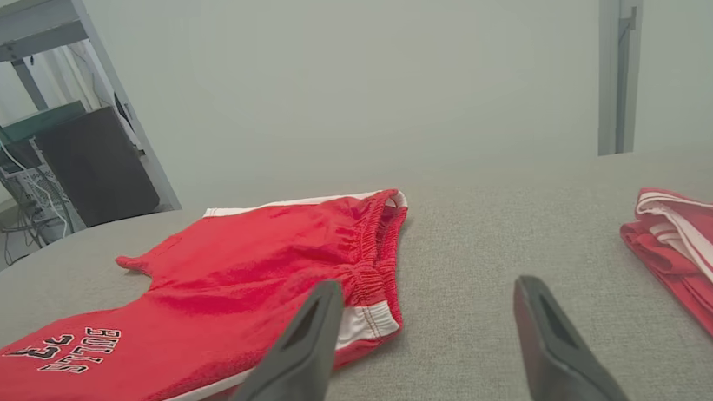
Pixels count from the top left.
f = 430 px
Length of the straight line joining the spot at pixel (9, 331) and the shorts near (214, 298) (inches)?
9.9 inches.

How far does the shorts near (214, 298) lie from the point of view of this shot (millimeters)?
353 millimeters.

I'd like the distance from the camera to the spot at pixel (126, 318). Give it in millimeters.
363 millimeters.

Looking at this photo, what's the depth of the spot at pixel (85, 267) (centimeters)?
55.0 centimeters.

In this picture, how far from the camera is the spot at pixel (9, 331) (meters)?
0.449 meters.

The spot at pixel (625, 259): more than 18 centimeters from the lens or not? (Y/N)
Y.

